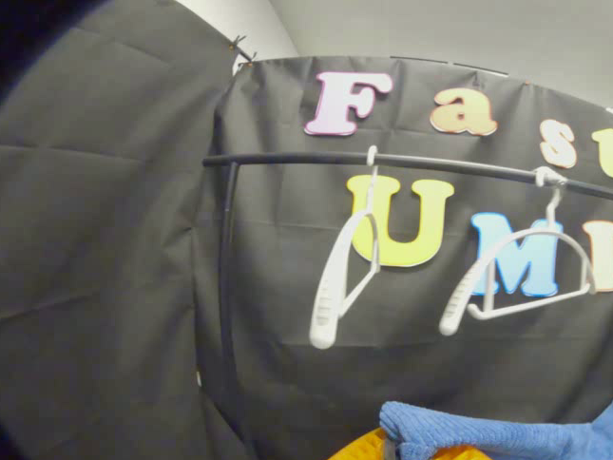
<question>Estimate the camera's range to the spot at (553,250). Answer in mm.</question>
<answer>roughly 730 mm</answer>
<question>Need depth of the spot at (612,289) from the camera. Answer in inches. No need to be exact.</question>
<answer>roughly 23 in</answer>
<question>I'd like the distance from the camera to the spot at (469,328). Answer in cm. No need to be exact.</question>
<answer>roughly 74 cm</answer>
